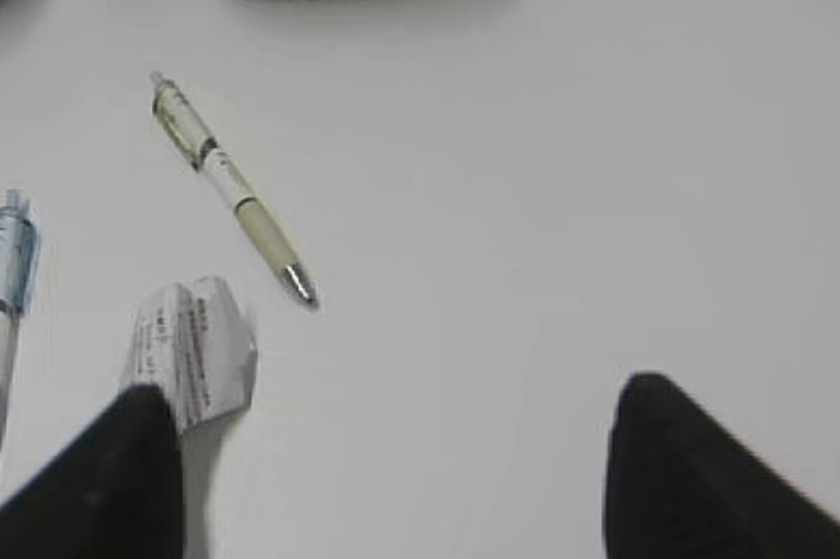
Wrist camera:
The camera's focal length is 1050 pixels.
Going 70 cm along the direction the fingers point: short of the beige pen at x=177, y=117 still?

No.

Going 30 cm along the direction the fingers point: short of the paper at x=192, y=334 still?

No.

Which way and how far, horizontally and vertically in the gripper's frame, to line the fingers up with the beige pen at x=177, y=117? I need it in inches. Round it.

4 in left, 3 in down.

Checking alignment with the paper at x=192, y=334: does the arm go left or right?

Left.

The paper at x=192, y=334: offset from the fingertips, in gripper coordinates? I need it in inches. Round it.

3 in left, 4 in down, 9 in forward.

